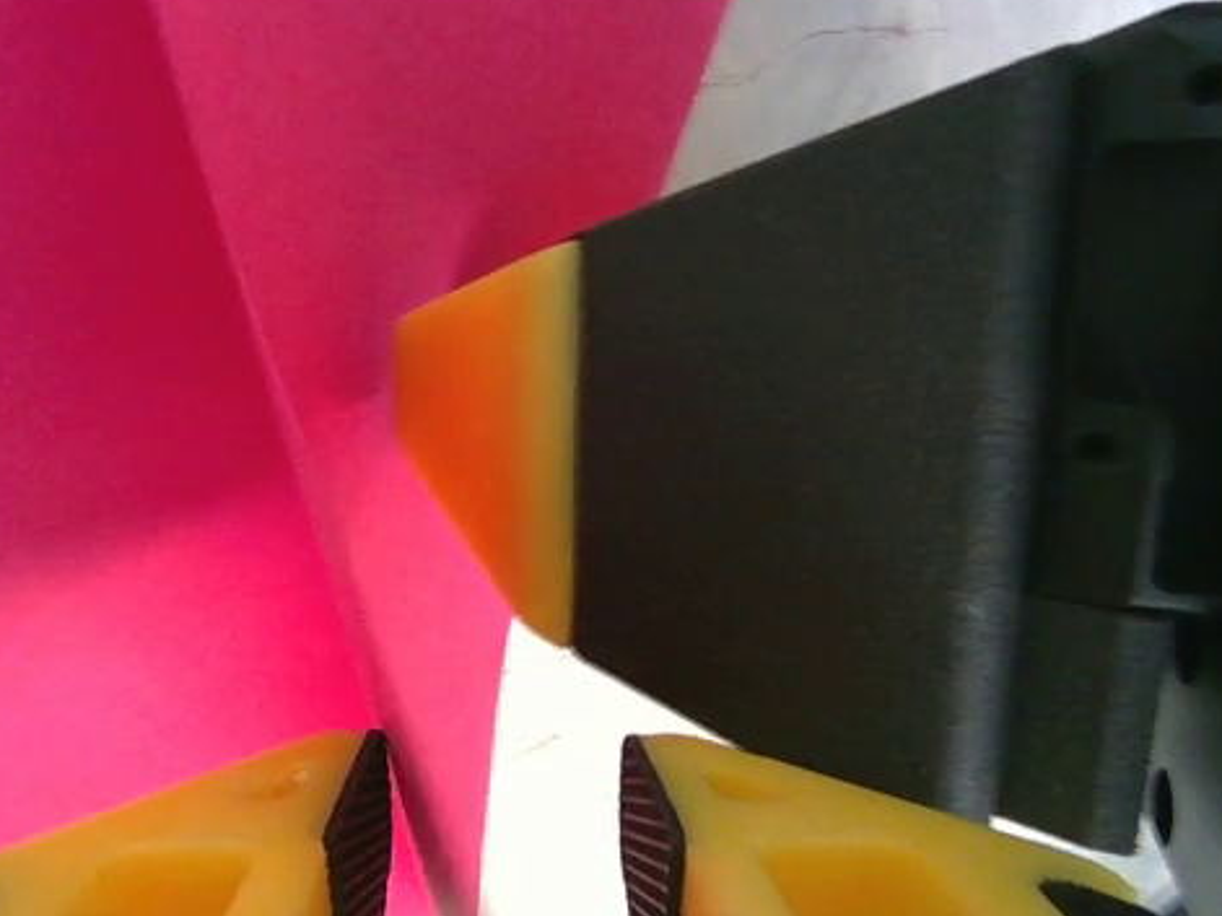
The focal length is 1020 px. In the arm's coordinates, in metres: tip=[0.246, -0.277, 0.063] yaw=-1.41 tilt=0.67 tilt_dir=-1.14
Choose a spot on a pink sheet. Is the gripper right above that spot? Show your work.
Pink sheet: at (92, 533)
Where the gripper would land: (289, 607)
Offset right in the image ≈ -0.022 m
Offset up in the image ≈ 0.016 m
Image right, in the arm's axes = (cos(yaw), sin(yaw)) = (cos(-1.41), sin(-1.41)) = (0.160, -0.987)
Image up, in the arm's axes = (-sin(yaw), cos(yaw)) = (0.987, 0.160)
Move = offset right * image right + offset up * image up = -0.022 * (0.160, -0.987) + 0.016 * (0.987, 0.160) = (0.012, 0.024) m
Target = tip + move = (0.246, -0.277) + (0.012, 0.024) = (0.258, -0.253) m
Length of the move = sqrt(0.012^2 + 0.024^2) = 0.027 m
Lined up (within 0.02 m)? 0.027 >= 0.02, so no
